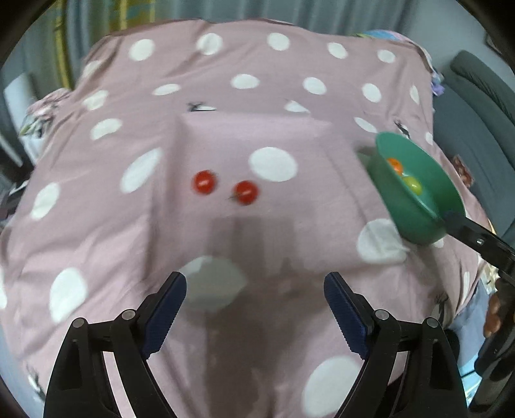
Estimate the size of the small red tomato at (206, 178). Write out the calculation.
Actual size ≈ 2.9 cm
Endpoints: (199, 193), (210, 171)
Apparent size = sqrt((210 - 199)^2 + (193 - 171)^2) = 25 px
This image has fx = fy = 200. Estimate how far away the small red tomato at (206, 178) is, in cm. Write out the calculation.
Depth = focal length * actual size / apparent size = 200 * 2.9 / 25 = 23.2 cm
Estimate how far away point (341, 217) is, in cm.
23.3
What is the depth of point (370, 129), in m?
0.404
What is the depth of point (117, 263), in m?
0.157
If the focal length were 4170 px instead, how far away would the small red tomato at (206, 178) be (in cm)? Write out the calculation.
Depth = focal length * actual size / apparent size = 4170 * 2.9 / 25 = 483.7 cm
